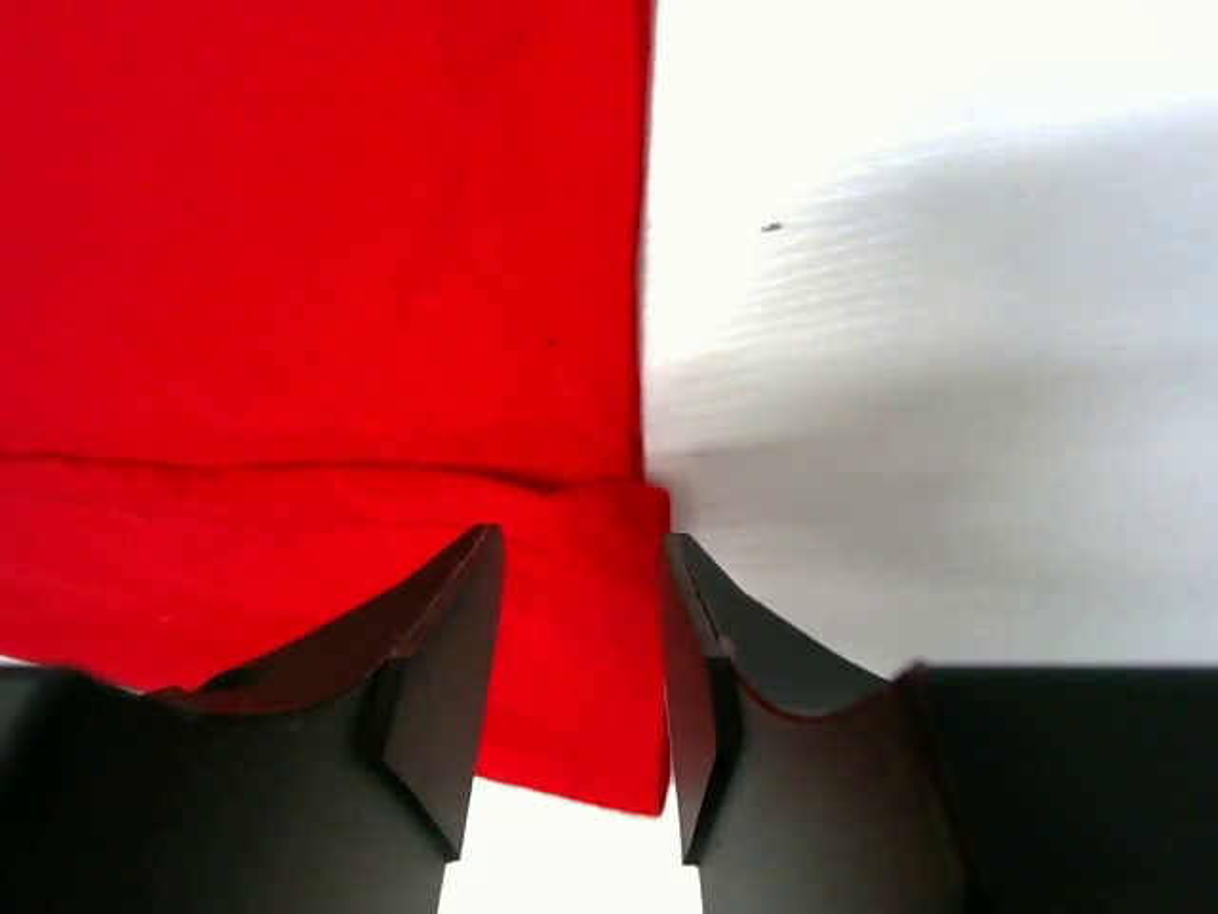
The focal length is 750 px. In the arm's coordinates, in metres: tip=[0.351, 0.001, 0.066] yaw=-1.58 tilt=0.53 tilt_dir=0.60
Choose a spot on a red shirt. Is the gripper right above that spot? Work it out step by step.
Red shirt: at (324, 229)
Going straight down, the gripper lands at: (657, 436)
Offset right in the image: about -0.094 m
Offset up in the image: about 0.049 m
Image right, in the arm's axes = (cos(yaw), sin(yaw)) = (cos(-1.58), sin(-1.58)) = (-0.009, -1.000)
Image up, in the arm's axes = (-sin(yaw), cos(yaw)) = (1.000, -0.009)
Move = offset right * image right + offset up * image up = -0.094 * (-0.009, -1.000) + 0.049 * (1.000, -0.009) = (0.050, 0.094) m
New position = tip + move = (0.351, 0.001) + (0.050, 0.094) = (0.401, 0.095) m
Length of the move = sqrt(0.050^2 + 0.094^2) = 0.106 m
Lined up (within 0.02 m)? 0.106 >= 0.02, so no
